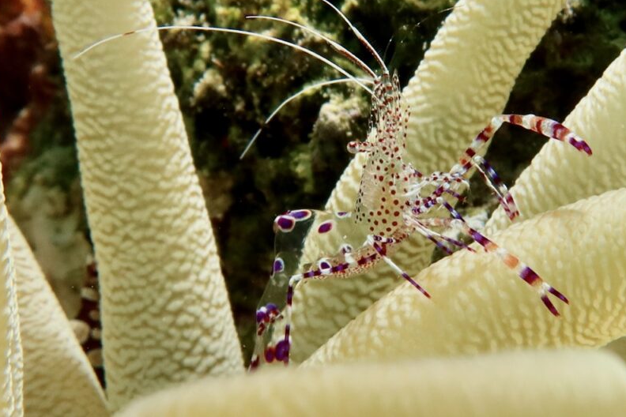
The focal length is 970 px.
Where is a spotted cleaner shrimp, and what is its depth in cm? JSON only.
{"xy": [379, 197], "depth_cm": 6.8}
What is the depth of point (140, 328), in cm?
6.2
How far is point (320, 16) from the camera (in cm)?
8.4
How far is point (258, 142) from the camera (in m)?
0.085
